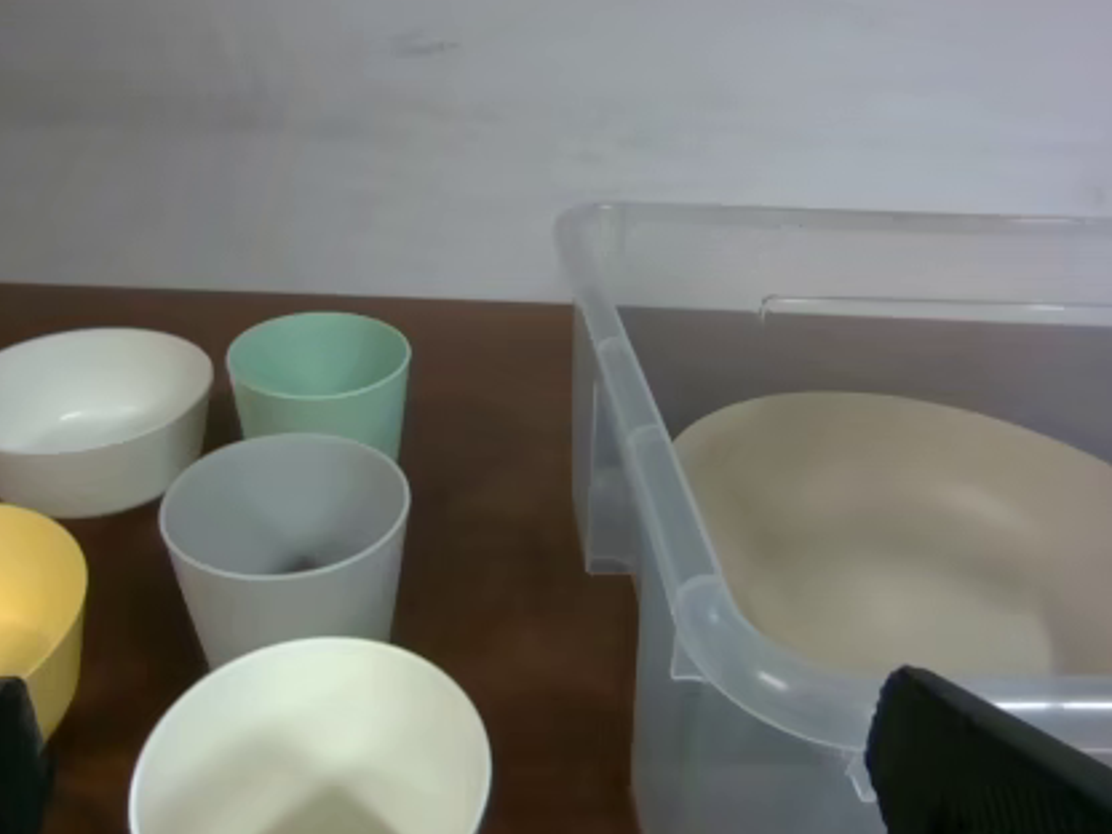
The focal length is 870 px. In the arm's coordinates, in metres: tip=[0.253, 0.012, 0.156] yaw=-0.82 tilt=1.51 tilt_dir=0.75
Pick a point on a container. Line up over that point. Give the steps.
Container: pixel (680, 602)
Going straight down, the gripper lands: below the image
Offset right in the image ≈ 0.041 m
Offset up in the image ≈ 0.056 m
Image right, in the arm's axes = (cos(yaw), sin(yaw)) = (cos(-0.82), sin(-0.82)) = (0.682, -0.731)
Image up, in the arm's axes = (-sin(yaw), cos(yaw)) = (0.731, 0.682)
Move = offset right × image right + offset up × image up = 0.041 × (0.682, -0.731) + 0.056 × (0.731, 0.682) = (0.069, 0.008) m
Goal = tip + move = (0.253, 0.012) + (0.069, 0.008) = (0.322, 0.020) m
Length of the move = √(0.069² + 0.008²) = 0.069 m
Lined up before the move (within 0.02 m)? 0.069 ≥ 0.02, so no
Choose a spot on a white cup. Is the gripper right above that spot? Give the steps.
White cup: pixel (311, 760)
Going straight down, the gripper lands: below the image
Offset right in the image ≈ -0.036 m
Offset up in the image ≈ 0.089 m
Image right, in the arm's axes = (cos(yaw), sin(yaw)) = (cos(-0.82), sin(-0.82)) = (0.682, -0.731)
Image up, in the arm's axes = (-sin(yaw), cos(yaw)) = (0.731, 0.682)
Move = offset right × image right + offset up × image up = -0.036 × (0.682, -0.731) + 0.089 × (0.731, 0.682) = (0.041, 0.087) m
Goal = tip + move = (0.253, 0.012) + (0.041, 0.087) = (0.294, 0.099) m
Length of the move = √(0.041² + 0.087²) = 0.096 m
Lined up (within 0.02 m)? 0.096 ≥ 0.02, so no
